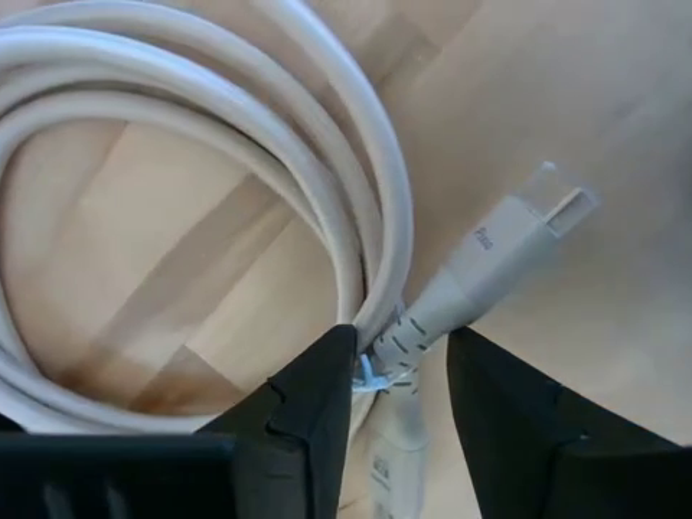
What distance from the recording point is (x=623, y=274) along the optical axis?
0.366ft

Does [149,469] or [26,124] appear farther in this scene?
[26,124]

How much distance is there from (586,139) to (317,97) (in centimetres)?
6.1

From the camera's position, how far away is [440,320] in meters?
0.104

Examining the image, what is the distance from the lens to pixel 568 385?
123mm

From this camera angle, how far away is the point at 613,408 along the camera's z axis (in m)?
0.124

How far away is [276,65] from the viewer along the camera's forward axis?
10.3cm

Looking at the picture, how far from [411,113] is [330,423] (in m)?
0.071

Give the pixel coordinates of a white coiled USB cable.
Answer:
[163, 188]

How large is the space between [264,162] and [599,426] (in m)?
0.084

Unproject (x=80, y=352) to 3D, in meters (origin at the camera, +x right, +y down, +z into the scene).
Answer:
(-0.081, 0.028, 0.142)

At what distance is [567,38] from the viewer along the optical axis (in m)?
0.098

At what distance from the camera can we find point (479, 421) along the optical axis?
0.083 metres

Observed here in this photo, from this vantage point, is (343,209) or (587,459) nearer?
(587,459)

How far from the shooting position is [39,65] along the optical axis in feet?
0.356

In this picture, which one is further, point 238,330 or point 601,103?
point 238,330

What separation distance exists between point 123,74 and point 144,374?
0.280 ft

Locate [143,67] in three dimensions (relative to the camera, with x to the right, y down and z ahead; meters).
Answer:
(-0.044, -0.042, 0.102)
